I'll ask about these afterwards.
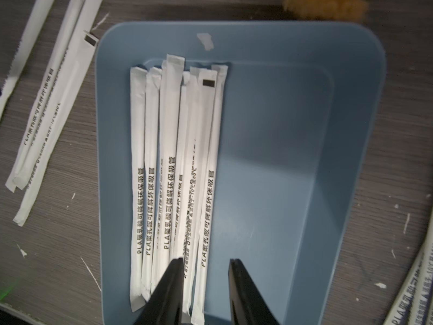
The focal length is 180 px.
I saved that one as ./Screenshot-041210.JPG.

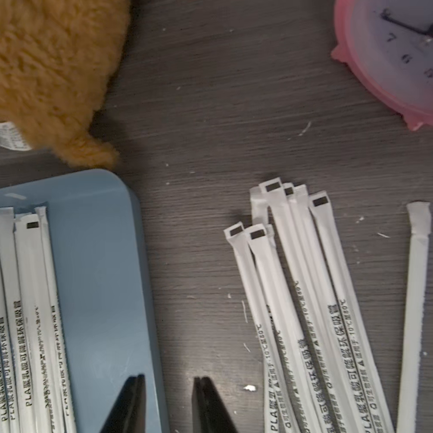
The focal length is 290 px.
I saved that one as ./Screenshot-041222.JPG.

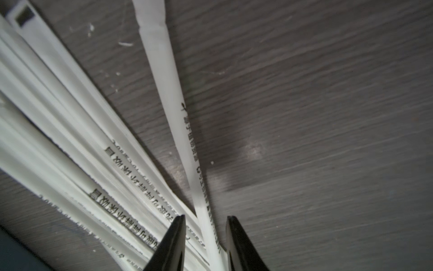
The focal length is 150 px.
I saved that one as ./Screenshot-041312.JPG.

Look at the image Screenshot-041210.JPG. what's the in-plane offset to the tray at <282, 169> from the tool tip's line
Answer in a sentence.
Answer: Slide 5.8 cm right and 1.5 cm up.
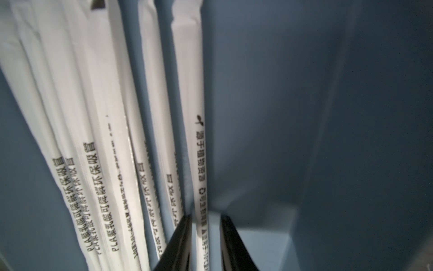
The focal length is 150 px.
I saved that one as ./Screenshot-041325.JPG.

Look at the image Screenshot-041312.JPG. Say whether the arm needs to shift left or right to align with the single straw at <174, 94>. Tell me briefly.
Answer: My answer: left.
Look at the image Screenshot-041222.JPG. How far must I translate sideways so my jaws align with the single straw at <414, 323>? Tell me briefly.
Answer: 15.8 cm right.
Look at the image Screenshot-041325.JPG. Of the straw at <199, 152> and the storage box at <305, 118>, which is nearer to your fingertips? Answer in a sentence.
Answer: It's the straw.
